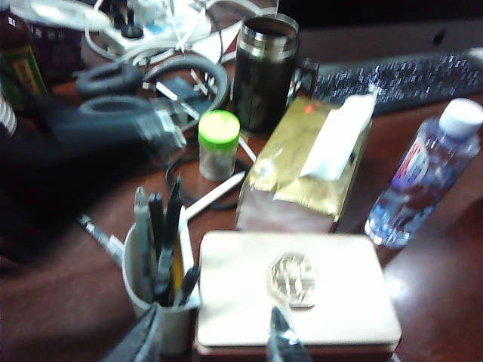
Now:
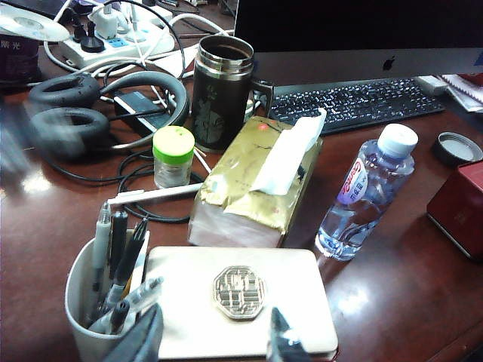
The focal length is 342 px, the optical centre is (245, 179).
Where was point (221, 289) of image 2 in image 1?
[277, 275]
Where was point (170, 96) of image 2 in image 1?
[210, 81]
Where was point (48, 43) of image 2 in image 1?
[89, 33]
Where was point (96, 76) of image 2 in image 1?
[138, 64]
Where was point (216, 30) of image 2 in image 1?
[252, 11]
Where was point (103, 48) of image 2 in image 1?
[142, 35]
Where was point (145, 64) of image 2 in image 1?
[184, 49]
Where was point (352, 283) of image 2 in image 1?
[405, 271]
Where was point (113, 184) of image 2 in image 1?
[160, 172]
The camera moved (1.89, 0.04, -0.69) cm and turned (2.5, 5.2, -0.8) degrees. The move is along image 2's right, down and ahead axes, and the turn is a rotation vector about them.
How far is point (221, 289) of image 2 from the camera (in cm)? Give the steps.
In image 1: (277, 275)
Lens distortion: small
With the camera's turn undone = (277, 275) rotated by (-2.5, -5.2, 0.8) degrees = (245, 291)
Parallax in x = 245 - 221 = 24 px
Pixels from centre = 245 - 245 = 0 px
Depth = (focal length * move right - pixels from centre * move ahead) / parallax = (342 * 1.89 - 0 * (-0.69)) / 24 = (646.38 - 0) / 24 = 646.38 / 24 = 26.9 cm
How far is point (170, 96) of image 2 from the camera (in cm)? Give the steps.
In image 1: (210, 81)
Lens distortion: small
With the camera's turn undone = (210, 81) rotated by (-2.5, -5.2, 0.8) degrees = (180, 95)
Parallax in x = 180 - 170 = 10 px
Pixels from centre = 180 - 245 = -65 px
Depth = (focal length * move right - pixels from centre * move ahead) / parallax = (342 * 1.89 - (-65) * (-0.69)) / 10 = (646.38 - 44.85) / 10 = 601.53 / 10 = 60.2 cm
